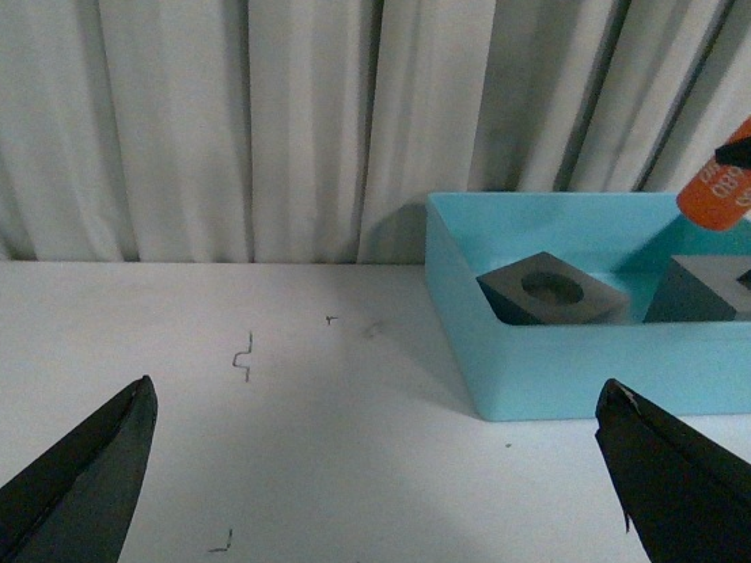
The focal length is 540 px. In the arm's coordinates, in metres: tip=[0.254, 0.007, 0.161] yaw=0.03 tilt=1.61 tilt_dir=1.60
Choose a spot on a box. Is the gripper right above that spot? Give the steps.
Box: pixel (534, 372)
Spot straight below the gripper: below the image
Error right in the image ≈ 0.160 m
Error up in the image ≈ 0.239 m
Image right, in the arm's axes = (cos(yaw), sin(yaw)) = (cos(0.03), sin(0.03)) = (1.000, 0.030)
Image up, in the arm's axes = (-sin(yaw), cos(yaw)) = (-0.030, 1.000)
Move = error right · image right + error up · image up = 0.160 · (1.000, 0.030) + 0.239 · (-0.030, 1.000) = (0.153, 0.244) m
New position = tip + move = (0.254, 0.007) + (0.153, 0.244) = (0.407, 0.251) m
Length of the move = √(0.153² + 0.244²) = 0.288 m
Lined up (within 0.02 m)? 0.288 ≥ 0.02, so no
